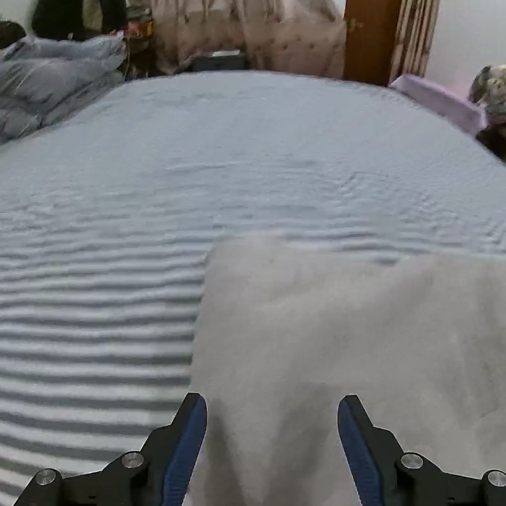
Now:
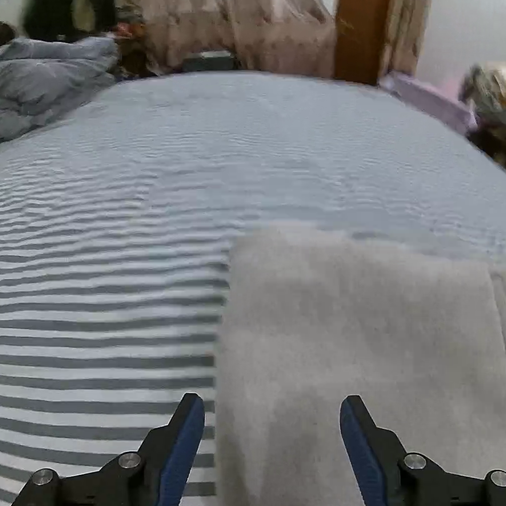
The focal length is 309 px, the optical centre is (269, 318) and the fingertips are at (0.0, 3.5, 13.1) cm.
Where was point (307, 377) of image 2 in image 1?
[295, 377]
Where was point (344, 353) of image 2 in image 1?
[334, 354]
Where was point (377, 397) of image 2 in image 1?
[370, 396]
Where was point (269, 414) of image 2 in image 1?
[257, 413]
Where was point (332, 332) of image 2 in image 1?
[320, 332]
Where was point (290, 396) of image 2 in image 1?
[279, 395]
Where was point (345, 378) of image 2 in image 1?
[334, 378]
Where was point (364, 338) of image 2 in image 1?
[354, 338]
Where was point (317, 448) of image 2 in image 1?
[307, 447]
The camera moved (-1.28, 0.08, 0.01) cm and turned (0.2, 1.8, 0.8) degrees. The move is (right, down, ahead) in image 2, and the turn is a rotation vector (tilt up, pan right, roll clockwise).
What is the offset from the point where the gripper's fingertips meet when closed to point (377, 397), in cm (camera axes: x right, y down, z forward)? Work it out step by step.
Match in image 1: (370, 396)
Lens distortion: too large to triangulate
Depth ≈ 15.5 cm
Right of the camera ≈ 5.8 cm
Down from the camera ≈ 4.2 cm
From the fingertips = (right, down, depth) - fingertips = (5.8, 4.2, 15.5) - (0.0, 3.5, 13.1) = (5.8, 0.7, 2.4) cm
Between the fingers? no
